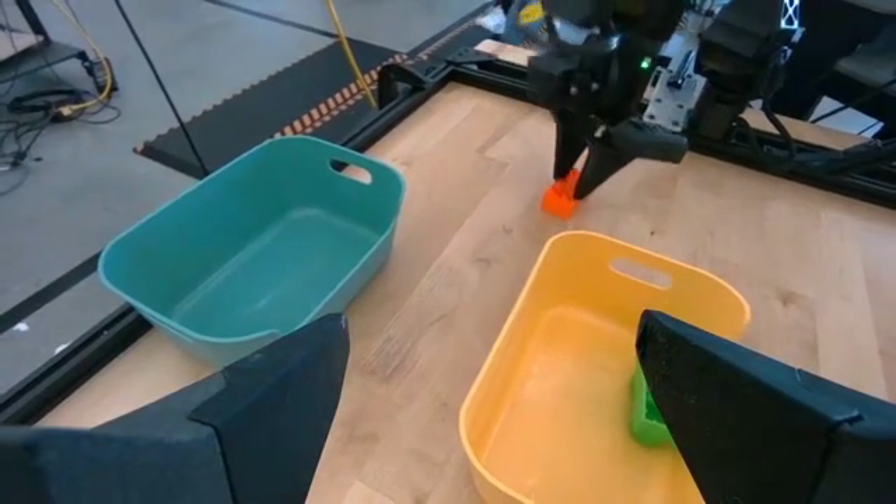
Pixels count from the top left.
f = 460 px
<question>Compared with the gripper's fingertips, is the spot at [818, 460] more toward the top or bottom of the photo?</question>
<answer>The spot at [818, 460] is closer to the bottom edge than the gripper's fingertips.</answer>
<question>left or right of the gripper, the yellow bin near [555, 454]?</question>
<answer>Right, judging by the image.</answer>
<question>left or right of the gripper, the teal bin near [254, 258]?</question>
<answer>Left, judging by the image.</answer>
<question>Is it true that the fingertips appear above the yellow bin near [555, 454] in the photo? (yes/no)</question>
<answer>Yes.</answer>
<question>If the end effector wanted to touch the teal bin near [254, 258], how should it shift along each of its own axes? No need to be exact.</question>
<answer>The gripper should go 19 cm left, 9 cm down and 29 cm forward.</answer>
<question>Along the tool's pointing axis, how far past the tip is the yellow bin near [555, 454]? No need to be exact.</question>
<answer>Roughly 14 cm.</answer>
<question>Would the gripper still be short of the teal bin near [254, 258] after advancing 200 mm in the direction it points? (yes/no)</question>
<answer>yes</answer>
